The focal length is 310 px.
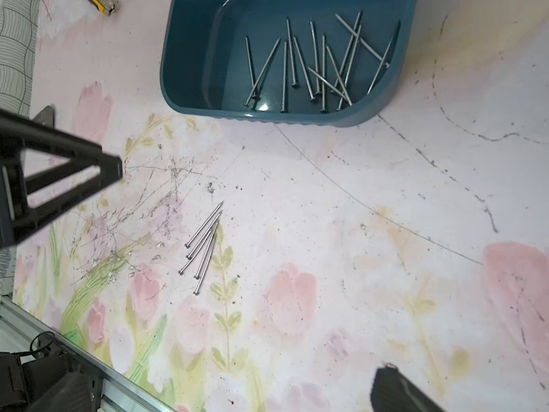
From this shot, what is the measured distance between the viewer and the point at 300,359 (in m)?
0.313

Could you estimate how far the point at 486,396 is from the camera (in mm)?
252

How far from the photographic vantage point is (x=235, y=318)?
1.148 feet

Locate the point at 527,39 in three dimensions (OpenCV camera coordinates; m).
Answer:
(0.178, -0.111, 0.255)

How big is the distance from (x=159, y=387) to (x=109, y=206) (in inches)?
10.29

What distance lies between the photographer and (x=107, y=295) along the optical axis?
0.456 meters

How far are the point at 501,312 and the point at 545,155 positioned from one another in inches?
4.20

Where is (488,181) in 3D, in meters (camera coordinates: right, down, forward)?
(0.156, -0.017, 0.260)

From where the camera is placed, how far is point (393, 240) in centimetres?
28.5

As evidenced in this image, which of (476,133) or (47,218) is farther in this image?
(476,133)

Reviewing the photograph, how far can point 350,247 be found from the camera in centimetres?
30.0

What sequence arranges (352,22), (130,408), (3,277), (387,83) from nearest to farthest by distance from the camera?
(387,83), (352,22), (130,408), (3,277)

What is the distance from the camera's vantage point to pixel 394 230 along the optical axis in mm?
285

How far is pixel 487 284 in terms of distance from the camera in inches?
10.07

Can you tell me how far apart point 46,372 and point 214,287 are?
13.24 inches

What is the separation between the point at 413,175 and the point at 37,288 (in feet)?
2.217

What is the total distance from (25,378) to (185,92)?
46.2 centimetres

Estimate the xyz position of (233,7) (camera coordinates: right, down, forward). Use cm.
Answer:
(-5.1, -22.1, 37.1)

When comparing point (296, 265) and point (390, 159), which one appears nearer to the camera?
point (390, 159)

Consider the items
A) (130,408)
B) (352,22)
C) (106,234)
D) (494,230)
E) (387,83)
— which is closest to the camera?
(387,83)

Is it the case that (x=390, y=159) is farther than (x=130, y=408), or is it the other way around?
(x=130, y=408)

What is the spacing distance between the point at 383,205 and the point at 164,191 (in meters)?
0.275

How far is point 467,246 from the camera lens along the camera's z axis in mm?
262
